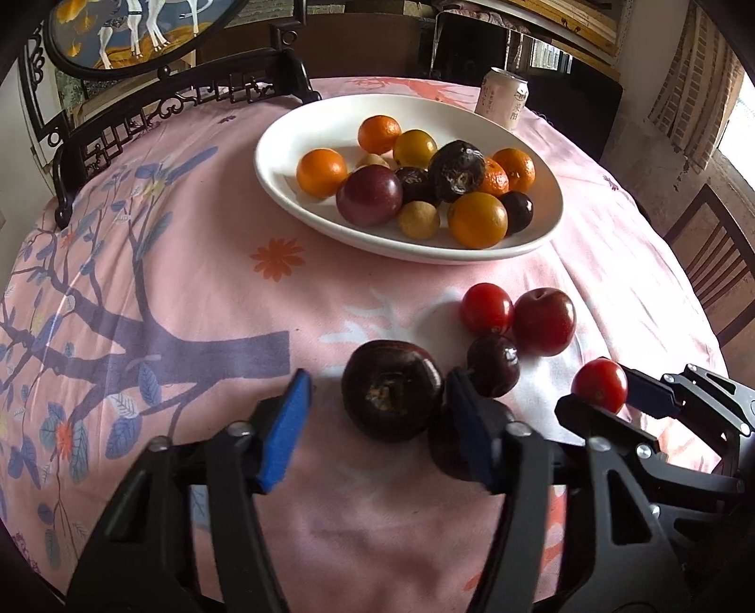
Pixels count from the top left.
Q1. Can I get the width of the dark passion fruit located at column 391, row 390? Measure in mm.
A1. roughly 41 mm

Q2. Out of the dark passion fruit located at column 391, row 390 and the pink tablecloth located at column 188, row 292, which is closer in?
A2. the dark passion fruit

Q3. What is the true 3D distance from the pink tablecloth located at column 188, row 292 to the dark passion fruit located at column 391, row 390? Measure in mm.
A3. roughly 134 mm

